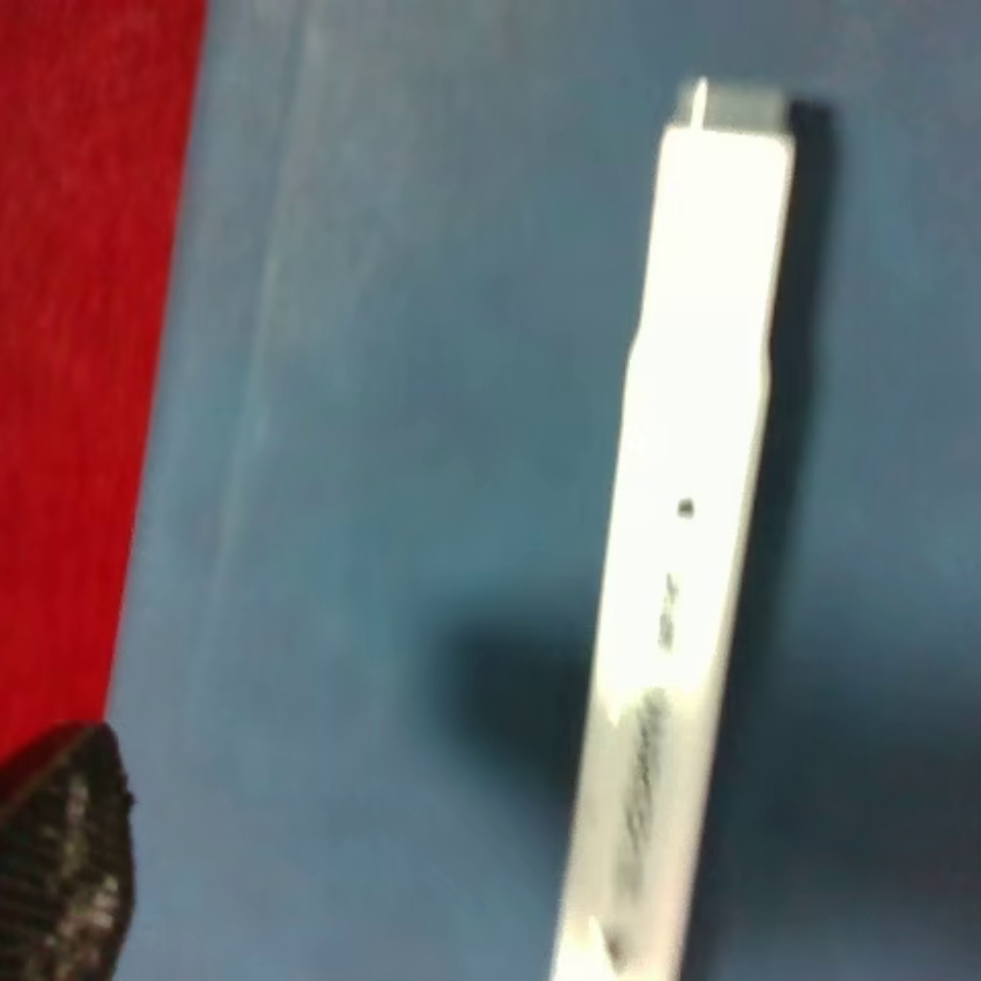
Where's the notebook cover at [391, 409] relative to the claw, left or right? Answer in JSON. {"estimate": "left"}
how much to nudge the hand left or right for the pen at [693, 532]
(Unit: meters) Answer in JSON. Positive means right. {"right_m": 0.012}
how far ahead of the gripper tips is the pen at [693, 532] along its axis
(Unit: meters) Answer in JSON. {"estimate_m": 0.030}
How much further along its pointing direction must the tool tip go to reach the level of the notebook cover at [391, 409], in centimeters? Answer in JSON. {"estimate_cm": 5.1}
